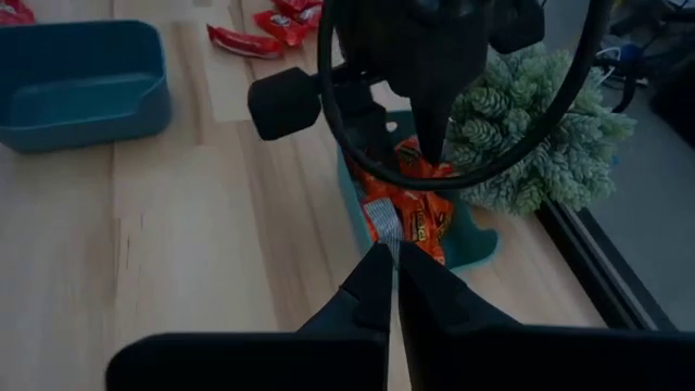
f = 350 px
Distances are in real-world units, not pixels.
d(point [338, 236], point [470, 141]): 136mm
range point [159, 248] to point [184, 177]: 70mm
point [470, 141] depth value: 273mm
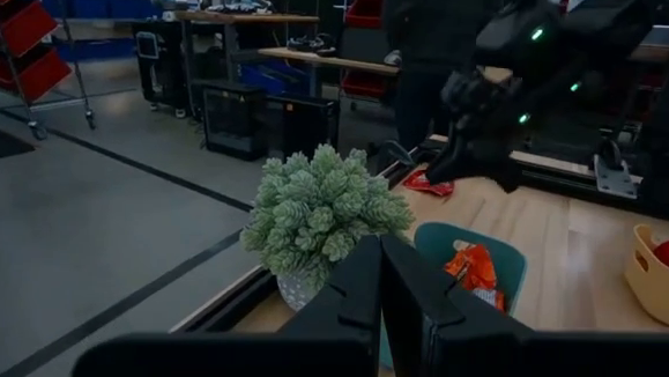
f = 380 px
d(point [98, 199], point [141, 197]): 236mm
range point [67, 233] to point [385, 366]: 2138mm
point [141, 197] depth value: 2288mm
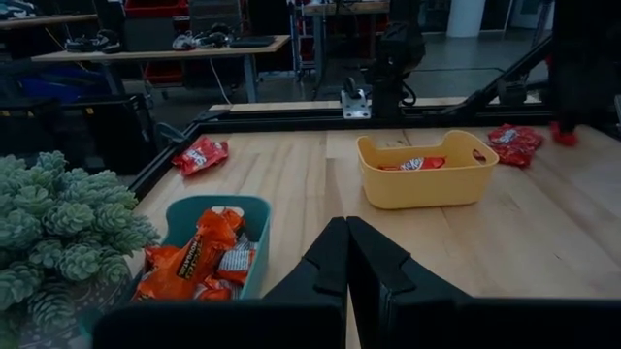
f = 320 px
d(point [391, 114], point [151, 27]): 2317mm
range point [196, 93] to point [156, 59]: 1597mm
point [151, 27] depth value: 2242mm
